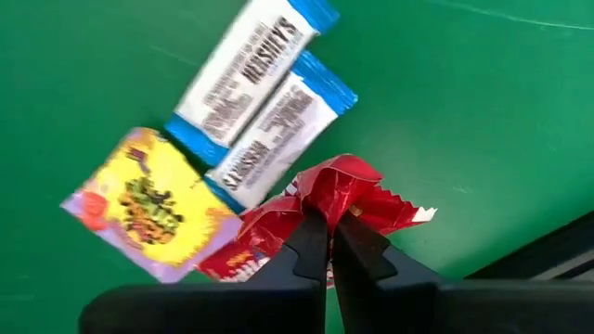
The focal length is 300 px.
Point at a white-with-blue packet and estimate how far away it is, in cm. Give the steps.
Pixel: (275, 26)
Endpoints: (219, 44), (273, 88)
Apparent span = sqrt((273 - 219)**2 + (88 - 44)**2) = 70 px
True span ~ 3.1 cm
Distance from the camera = focal length * true span / apparent span = 300 * 3.1 / 70 = 13.3 cm
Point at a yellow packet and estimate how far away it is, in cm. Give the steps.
Pixel: (145, 203)
Endpoints: (105, 164), (203, 258)
Apparent span = sqrt((203 - 105)**2 + (258 - 164)**2) = 136 px
True span ~ 7.7 cm
Distance from the camera = focal length * true span / apparent span = 300 * 7.7 / 136 = 17.0 cm
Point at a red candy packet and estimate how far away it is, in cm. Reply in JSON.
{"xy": [337, 186], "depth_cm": 10.0}
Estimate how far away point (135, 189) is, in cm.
16.5
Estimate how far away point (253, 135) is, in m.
0.15
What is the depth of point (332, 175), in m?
0.10
